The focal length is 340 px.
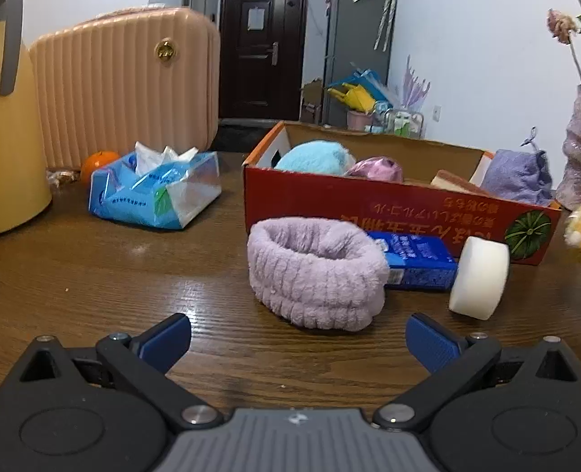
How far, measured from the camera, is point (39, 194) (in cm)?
33.5

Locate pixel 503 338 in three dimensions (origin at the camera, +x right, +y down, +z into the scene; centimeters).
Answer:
(16.1, 7.8, 21.1)

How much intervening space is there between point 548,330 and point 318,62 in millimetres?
4625

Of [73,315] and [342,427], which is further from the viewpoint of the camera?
[73,315]

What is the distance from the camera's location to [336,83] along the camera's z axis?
2.629 m

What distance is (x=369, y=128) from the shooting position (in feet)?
7.499

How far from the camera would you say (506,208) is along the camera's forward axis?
274 mm

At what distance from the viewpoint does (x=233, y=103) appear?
4469 mm

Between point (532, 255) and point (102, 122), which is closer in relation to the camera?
point (532, 255)

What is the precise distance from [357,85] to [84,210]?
252.2 cm

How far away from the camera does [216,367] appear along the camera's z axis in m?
0.189

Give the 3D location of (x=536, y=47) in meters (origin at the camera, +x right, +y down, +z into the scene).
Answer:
(0.817, -0.630, 0.766)

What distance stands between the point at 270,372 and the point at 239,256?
12.8 cm

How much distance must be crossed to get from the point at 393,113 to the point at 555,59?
1212 millimetres

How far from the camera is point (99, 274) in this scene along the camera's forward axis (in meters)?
0.257

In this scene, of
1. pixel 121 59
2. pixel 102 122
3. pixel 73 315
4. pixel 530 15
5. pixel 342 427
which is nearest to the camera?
pixel 342 427

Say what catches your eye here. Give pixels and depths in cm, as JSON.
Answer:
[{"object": "blue plush", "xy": [315, 156], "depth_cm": 31.7}, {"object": "white foam roll", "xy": [480, 276], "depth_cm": 20.4}, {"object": "purple pouch", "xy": [516, 178], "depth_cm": 31.8}, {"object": "box", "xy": [391, 207], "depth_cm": 28.9}, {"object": "tissue pack", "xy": [156, 191], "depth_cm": 31.8}, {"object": "lilac fluffy headband", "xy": [315, 270], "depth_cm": 20.9}]

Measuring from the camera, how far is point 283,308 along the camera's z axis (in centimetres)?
21.6
